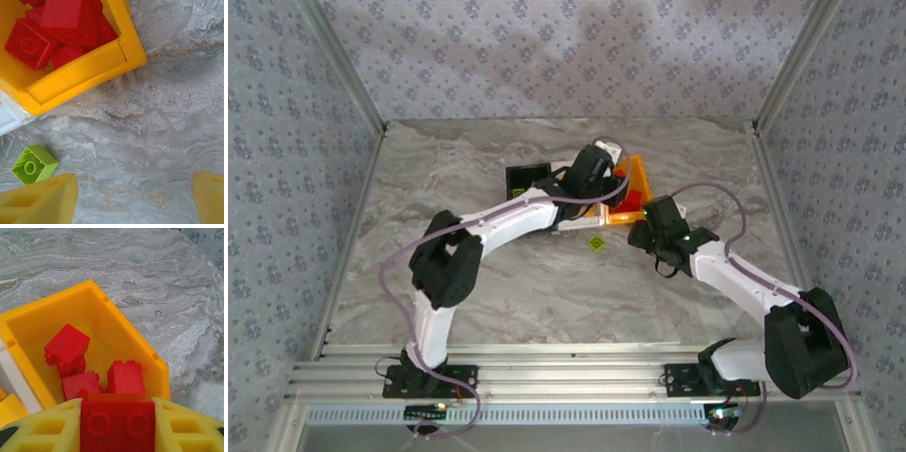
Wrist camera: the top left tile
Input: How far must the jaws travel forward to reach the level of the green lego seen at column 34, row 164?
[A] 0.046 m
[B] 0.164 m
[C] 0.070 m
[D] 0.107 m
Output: C
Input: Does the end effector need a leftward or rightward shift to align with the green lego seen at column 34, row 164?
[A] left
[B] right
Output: A
